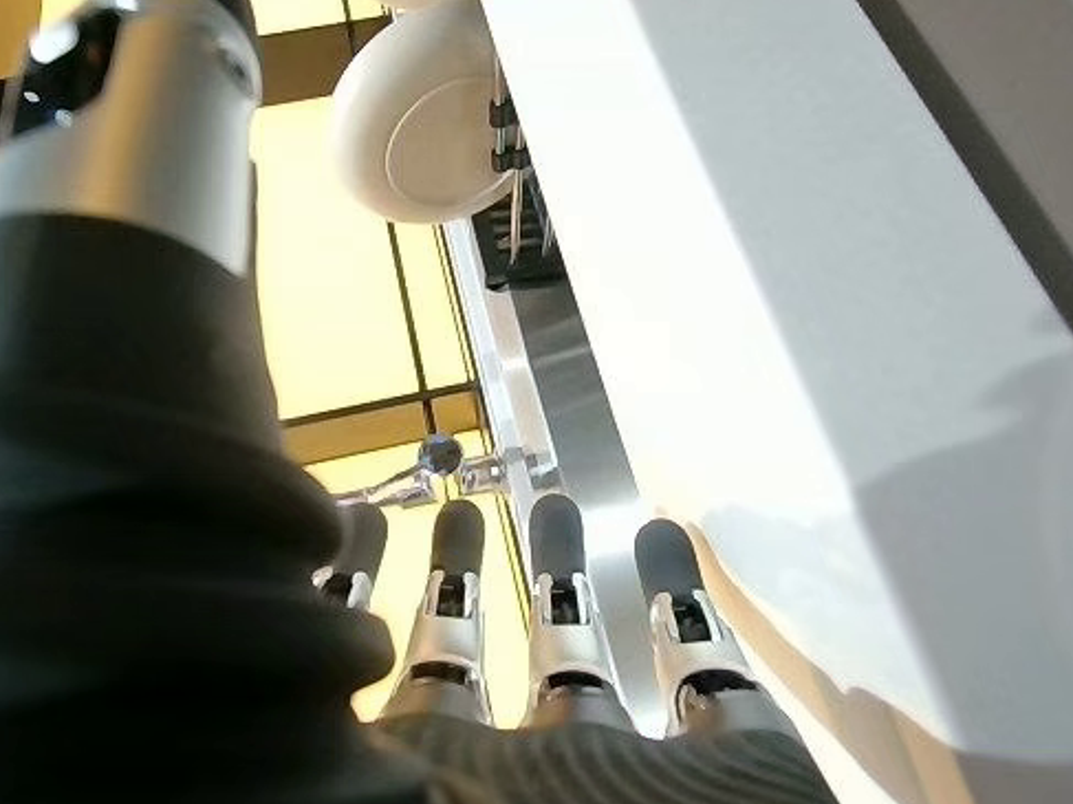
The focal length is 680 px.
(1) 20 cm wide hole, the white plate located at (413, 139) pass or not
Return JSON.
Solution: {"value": true}
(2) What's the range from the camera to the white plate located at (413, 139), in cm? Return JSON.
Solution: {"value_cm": 49.1}
